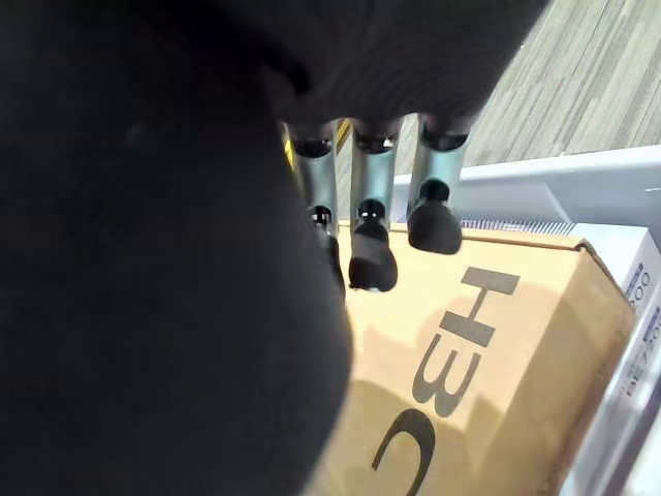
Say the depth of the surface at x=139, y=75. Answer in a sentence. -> It's roughly 46 mm from the lens.
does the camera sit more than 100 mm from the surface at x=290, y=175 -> No.
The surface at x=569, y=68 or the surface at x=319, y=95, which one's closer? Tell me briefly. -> The surface at x=319, y=95.
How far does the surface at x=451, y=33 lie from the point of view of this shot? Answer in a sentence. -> The surface at x=451, y=33 sits about 64 mm away.
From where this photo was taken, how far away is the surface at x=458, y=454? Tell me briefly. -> 188 mm, roughly.
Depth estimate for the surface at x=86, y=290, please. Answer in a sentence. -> That's 49 mm.
